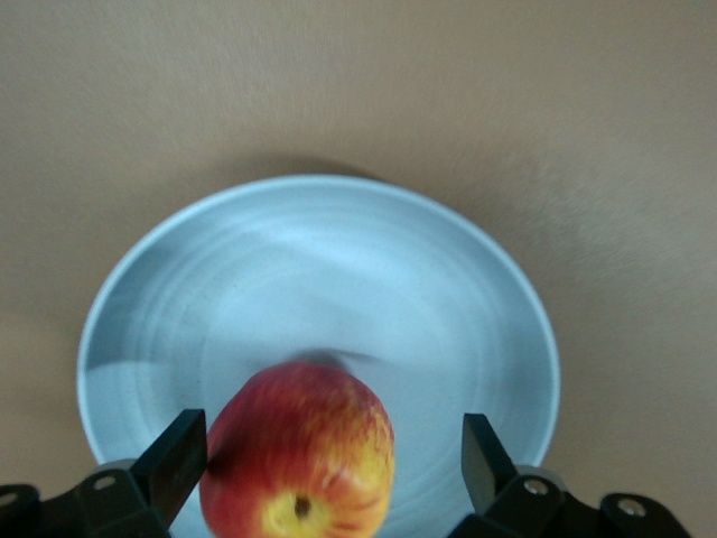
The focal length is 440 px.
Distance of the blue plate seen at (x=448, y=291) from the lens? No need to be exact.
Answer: about 0.18 m
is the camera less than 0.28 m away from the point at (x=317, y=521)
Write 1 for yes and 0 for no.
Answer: 1
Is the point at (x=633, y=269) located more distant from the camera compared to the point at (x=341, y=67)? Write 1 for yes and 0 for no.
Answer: 1
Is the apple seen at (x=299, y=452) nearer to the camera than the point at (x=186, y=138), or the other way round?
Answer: the apple seen at (x=299, y=452)
